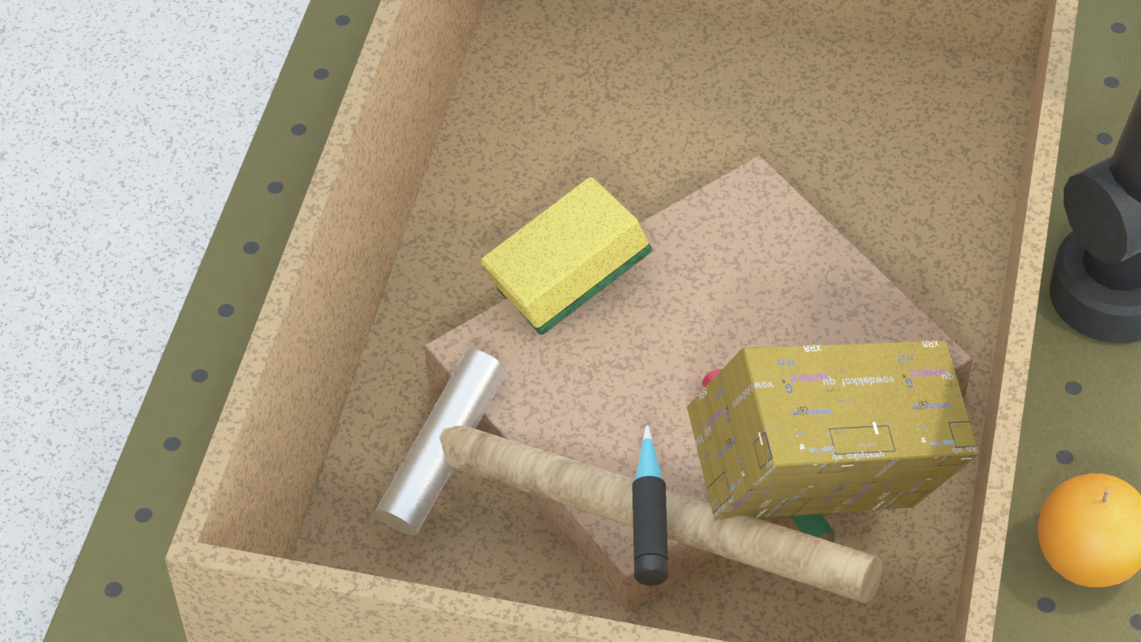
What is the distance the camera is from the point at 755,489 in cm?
123.7

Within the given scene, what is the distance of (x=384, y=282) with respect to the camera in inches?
58.61

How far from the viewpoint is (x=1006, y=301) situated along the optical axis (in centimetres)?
138.5

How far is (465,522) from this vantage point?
1.39 m

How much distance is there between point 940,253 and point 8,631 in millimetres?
1026

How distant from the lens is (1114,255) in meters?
1.40

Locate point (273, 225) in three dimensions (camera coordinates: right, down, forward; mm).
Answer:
(-189, -61, 1531)

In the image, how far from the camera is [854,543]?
1374 millimetres

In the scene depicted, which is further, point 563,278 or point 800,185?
point 800,185

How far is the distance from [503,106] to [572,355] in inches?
9.61

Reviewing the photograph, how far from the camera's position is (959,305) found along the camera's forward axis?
1.48 m

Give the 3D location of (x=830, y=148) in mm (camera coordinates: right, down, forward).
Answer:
(169, -112, 1561)

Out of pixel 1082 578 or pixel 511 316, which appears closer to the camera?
pixel 1082 578

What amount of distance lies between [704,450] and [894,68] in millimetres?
428

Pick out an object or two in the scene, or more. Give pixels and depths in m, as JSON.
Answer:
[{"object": "hammer", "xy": [596, 492], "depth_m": 1.307}, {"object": "sponge", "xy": [566, 255], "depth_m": 1.411}]

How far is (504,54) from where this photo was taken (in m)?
1.62

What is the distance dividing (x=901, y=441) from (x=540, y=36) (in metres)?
0.50

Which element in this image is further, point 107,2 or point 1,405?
point 107,2
